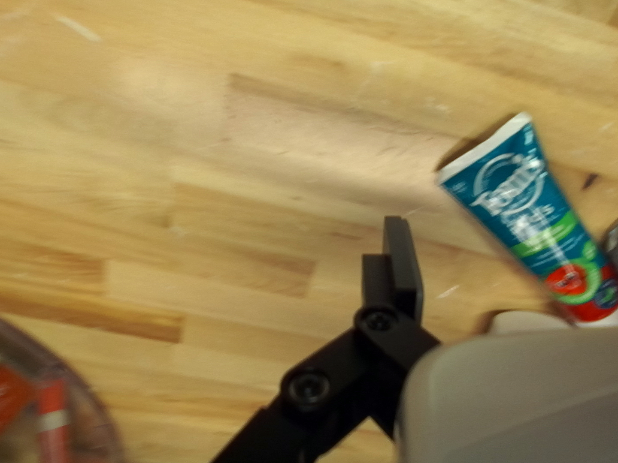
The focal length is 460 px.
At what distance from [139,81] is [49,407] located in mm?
249

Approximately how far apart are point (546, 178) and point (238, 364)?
26.0 cm

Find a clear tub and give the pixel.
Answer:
[100,421]

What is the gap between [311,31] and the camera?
8.78 inches

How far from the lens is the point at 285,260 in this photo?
303mm

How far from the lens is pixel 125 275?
1.044 ft

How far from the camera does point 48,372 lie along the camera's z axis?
35.6cm

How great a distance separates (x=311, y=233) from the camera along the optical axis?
0.290 m

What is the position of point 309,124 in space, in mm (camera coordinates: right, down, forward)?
(1, -58, 249)

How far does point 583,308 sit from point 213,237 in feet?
0.770

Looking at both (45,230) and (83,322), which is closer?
(45,230)

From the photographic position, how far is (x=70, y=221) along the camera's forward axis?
296mm

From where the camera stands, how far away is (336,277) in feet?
1.013

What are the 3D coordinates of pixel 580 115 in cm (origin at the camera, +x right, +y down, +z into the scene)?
(14.7, -6.3, 23.6)

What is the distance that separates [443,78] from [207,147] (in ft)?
0.438

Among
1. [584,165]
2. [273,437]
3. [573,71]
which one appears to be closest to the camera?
[273,437]

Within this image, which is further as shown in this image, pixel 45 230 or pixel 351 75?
pixel 45 230

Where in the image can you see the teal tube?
(530,214)

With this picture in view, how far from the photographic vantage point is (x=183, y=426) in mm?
414
